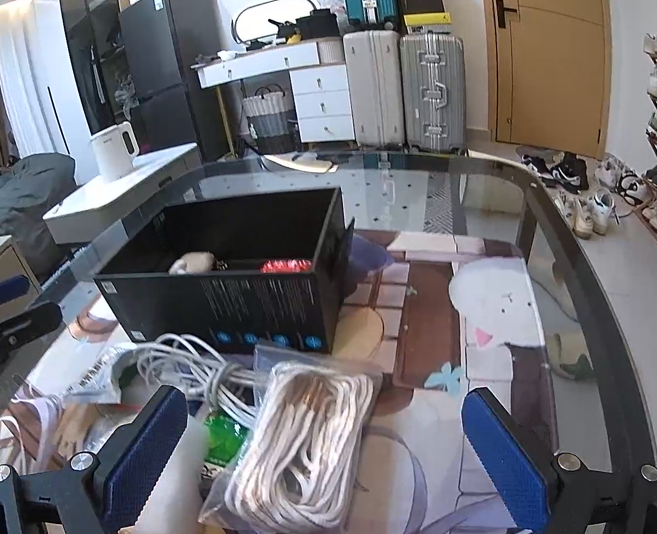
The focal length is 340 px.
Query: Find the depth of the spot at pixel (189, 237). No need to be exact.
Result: 0.3 m
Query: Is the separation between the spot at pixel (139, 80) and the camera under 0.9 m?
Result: No
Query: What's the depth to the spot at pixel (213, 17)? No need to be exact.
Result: 1.9 m
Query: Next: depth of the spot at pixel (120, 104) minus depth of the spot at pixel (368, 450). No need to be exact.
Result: 2.0 m
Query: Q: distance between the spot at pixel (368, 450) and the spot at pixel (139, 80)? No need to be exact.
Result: 2.7 m
